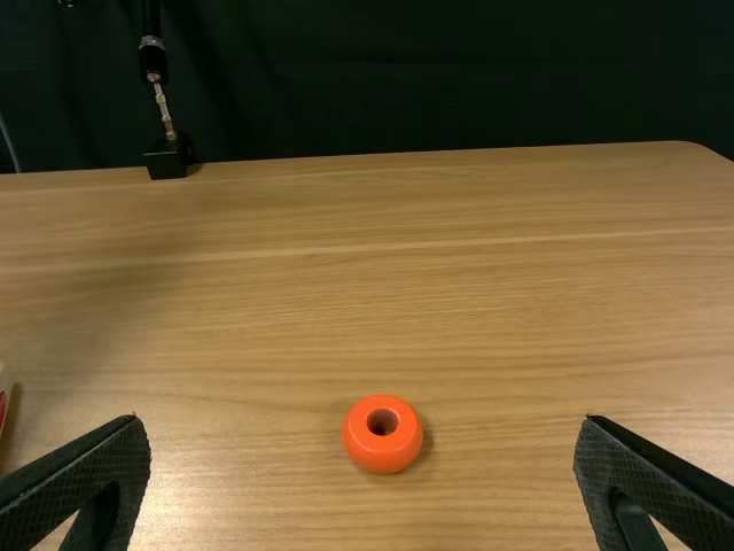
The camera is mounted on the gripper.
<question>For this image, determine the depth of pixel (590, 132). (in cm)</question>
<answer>66.4</answer>
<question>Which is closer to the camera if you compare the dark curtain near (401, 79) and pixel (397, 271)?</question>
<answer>pixel (397, 271)</answer>
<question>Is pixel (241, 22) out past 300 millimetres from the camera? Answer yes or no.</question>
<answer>yes</answer>
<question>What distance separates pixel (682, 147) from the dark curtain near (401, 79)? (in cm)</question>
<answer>38.9</answer>
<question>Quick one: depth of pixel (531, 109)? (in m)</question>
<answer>0.650</answer>
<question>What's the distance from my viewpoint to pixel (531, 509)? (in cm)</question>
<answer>22.0</answer>
